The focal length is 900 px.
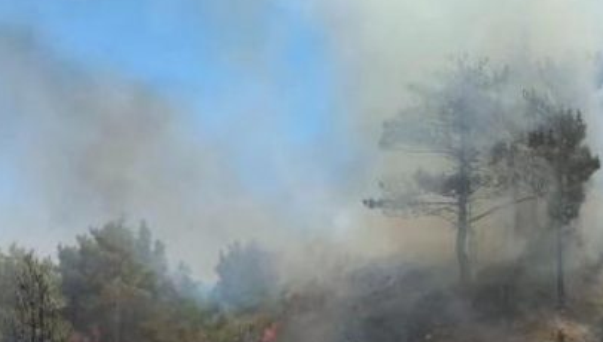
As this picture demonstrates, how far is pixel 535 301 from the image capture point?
3122cm

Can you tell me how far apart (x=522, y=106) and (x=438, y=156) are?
4112mm

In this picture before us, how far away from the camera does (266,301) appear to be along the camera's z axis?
1501 inches

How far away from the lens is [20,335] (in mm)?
19571

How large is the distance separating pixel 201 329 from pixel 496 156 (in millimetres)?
12115

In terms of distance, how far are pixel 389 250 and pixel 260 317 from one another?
694cm

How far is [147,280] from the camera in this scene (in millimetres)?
32752

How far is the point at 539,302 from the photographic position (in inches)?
1225

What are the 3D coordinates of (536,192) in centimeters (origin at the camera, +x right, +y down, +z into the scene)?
(821, 76, 3139)

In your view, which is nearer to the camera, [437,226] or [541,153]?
[541,153]

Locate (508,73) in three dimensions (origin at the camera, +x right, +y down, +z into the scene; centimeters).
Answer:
(724, -339, 3162)

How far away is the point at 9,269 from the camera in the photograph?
96.0ft

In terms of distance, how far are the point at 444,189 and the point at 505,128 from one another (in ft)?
9.62

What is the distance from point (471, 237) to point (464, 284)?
202 centimetres

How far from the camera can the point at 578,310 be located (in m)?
30.6

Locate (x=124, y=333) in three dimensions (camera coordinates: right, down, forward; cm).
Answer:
(-616, 565, 3111)

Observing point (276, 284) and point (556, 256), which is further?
point (276, 284)

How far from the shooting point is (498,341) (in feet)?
93.9

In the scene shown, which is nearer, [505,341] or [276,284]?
[505,341]

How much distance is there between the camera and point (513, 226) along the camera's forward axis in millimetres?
34834

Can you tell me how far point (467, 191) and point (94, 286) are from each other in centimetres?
1333
